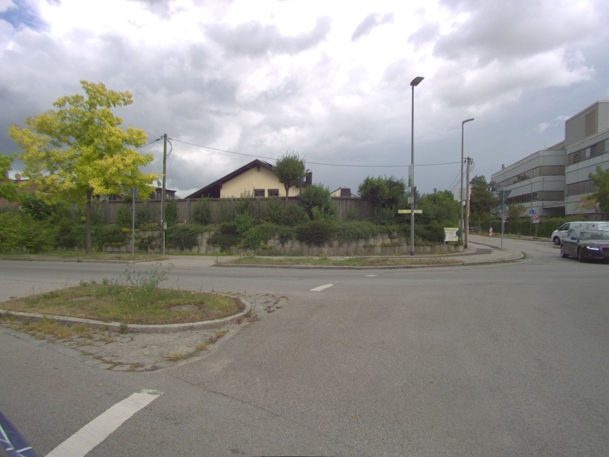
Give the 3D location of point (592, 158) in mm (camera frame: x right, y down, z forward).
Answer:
(37129, -8718, 50032)

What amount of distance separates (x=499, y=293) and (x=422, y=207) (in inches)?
521

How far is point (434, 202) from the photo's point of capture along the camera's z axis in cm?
2455

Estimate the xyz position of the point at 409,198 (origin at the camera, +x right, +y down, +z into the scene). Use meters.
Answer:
(5.11, -1.40, 18.61)

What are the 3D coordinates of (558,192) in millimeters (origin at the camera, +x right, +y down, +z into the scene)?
(44837, -6089, 68148)

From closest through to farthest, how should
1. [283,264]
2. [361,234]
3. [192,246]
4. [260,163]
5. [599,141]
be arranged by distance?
[283,264] → [361,234] → [192,246] → [260,163] → [599,141]

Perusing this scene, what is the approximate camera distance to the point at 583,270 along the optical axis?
40.5 ft

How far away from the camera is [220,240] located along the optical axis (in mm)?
20465

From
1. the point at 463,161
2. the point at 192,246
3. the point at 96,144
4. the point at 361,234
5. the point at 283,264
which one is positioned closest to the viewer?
the point at 283,264

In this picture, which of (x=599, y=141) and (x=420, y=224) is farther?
(x=599, y=141)

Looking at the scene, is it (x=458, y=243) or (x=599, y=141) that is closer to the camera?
(x=458, y=243)

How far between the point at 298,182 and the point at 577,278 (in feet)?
46.2

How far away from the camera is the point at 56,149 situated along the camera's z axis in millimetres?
15001

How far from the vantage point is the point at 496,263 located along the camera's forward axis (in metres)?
15.2

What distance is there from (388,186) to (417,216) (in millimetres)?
2807

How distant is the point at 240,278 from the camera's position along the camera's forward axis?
33.0 ft

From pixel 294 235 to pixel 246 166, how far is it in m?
21.5

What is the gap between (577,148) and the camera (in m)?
54.0

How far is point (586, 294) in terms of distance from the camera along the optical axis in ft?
25.4

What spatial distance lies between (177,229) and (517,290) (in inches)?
691

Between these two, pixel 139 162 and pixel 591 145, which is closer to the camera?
pixel 139 162

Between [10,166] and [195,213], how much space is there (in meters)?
9.76

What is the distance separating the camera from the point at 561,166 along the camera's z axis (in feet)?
223
